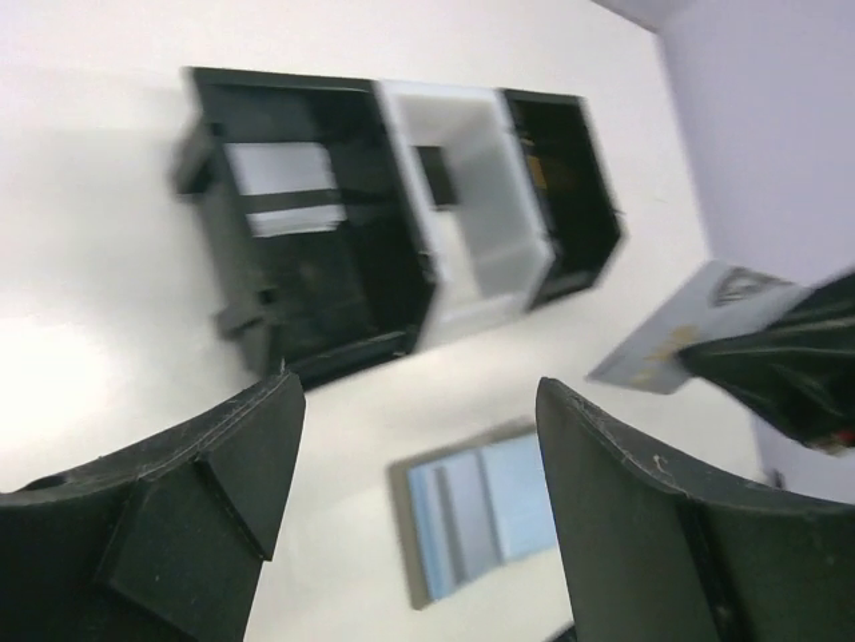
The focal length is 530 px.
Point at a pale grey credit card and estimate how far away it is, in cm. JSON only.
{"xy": [726, 301], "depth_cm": 22.1}
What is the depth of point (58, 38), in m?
0.294
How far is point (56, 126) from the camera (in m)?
0.286
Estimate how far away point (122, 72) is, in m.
0.312
